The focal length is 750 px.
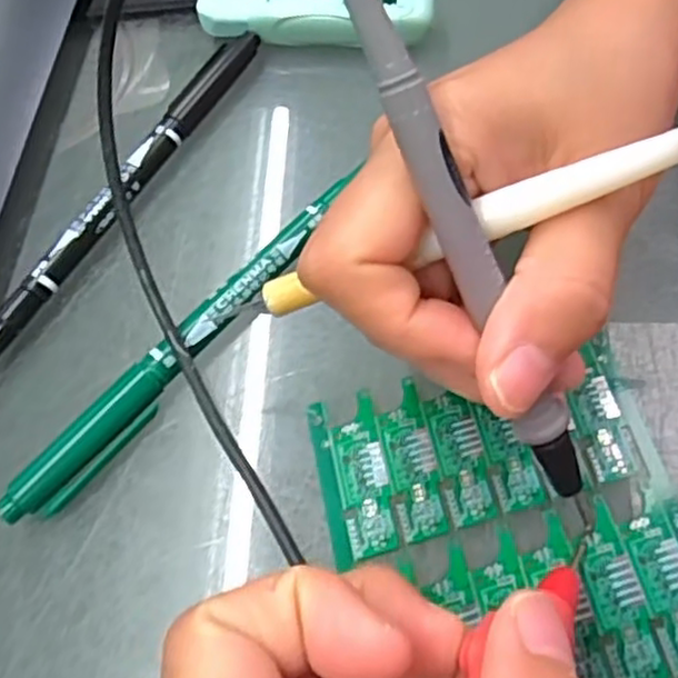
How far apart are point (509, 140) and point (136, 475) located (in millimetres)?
133

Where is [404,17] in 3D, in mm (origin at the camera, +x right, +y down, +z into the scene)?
(24, -118, 255)

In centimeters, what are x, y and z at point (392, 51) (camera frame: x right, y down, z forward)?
(1.1, -5.7, 14.0)

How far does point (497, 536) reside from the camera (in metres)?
0.20

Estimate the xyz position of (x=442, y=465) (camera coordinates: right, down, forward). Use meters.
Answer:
(0.029, 0.031, 0.206)

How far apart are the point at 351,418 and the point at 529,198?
0.274ft

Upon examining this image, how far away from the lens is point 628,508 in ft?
0.64

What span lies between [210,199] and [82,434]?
83mm

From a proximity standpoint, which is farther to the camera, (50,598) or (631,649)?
(50,598)

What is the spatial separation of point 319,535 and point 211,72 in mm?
160

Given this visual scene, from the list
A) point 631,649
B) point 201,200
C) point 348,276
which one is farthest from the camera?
point 201,200

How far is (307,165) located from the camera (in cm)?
25.1

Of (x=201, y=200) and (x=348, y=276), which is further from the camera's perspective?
(x=201, y=200)

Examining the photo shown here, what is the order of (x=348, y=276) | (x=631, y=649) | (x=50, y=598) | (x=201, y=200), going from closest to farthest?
(x=348, y=276)
(x=631, y=649)
(x=50, y=598)
(x=201, y=200)

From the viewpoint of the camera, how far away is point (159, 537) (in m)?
0.21

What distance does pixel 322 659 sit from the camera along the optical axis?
5.78 inches

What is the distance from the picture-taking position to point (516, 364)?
0.509 ft

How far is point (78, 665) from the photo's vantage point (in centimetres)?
20.1

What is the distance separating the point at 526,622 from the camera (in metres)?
0.14

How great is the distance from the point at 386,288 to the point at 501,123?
0.04 m

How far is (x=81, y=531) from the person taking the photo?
0.21m

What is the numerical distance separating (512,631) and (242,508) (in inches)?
3.46

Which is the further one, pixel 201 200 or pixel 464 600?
pixel 201 200
